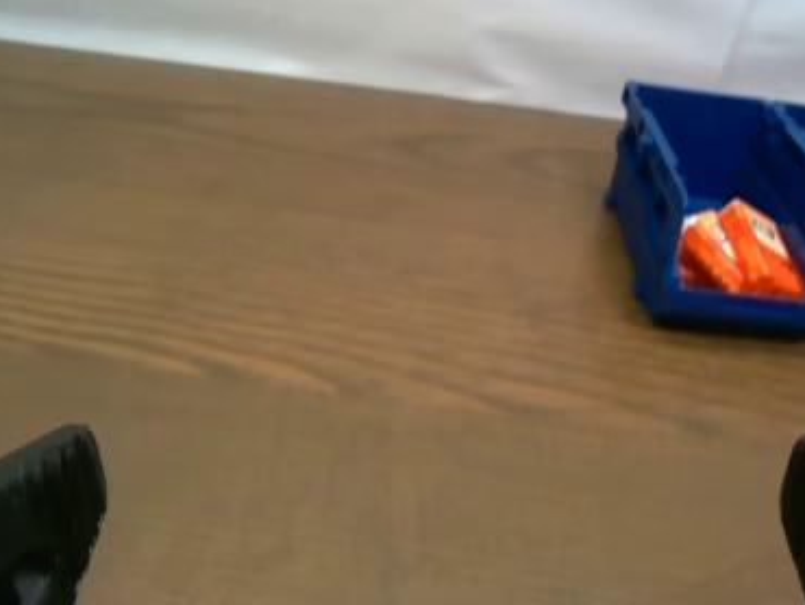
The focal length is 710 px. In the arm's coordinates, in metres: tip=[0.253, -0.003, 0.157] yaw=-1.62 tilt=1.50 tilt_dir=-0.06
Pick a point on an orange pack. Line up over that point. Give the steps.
Orange pack: at (771, 270)
Where the gripper would land: below the picture
Offset right in the picture: about 0.183 m
Offset up in the picture: about 0.251 m
Picture right, in the arm's axes = (cos(yaw), sin(yaw)) = (cos(-1.62), sin(-1.62)) = (-0.049, -0.999)
Picture up, in the arm's axes = (-sin(yaw), cos(yaw)) = (0.999, -0.049)
Move = offset right * picture right + offset up * picture up = 0.183 * (-0.049, -0.999) + 0.251 * (0.999, -0.049) = (0.242, -0.195) m
Target = tip + move = (0.253, -0.003) + (0.242, -0.195) = (0.495, -0.198) m
Length of the move = sqrt(0.242^2 + (-0.195)^2) = 0.311 m
Lined up to begin with (within 0.02 m)? 0.311 >= 0.02, so no
